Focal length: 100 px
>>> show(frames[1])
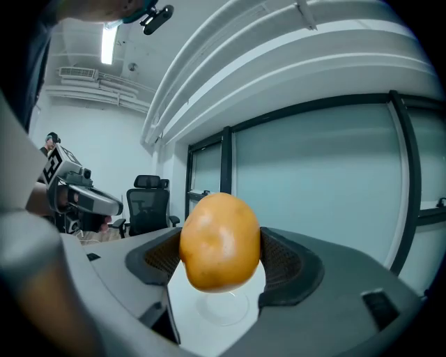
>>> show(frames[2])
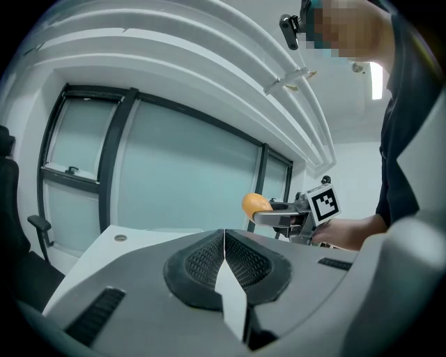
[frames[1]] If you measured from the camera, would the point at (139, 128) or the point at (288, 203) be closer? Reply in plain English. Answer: The point at (288, 203) is in front.
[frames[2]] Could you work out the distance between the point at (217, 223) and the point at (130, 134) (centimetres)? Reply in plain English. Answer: It comes to 129 centimetres.
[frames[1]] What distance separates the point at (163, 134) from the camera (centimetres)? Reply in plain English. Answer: Estimated at 192 centimetres.
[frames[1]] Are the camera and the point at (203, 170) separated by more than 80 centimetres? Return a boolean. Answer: true
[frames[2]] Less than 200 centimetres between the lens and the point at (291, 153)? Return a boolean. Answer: true
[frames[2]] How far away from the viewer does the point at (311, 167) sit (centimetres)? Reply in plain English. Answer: Looks like 201 centimetres.
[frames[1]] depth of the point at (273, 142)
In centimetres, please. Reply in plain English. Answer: I'd say 89 centimetres.
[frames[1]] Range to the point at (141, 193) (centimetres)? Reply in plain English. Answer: Roughly 109 centimetres from the viewpoint.
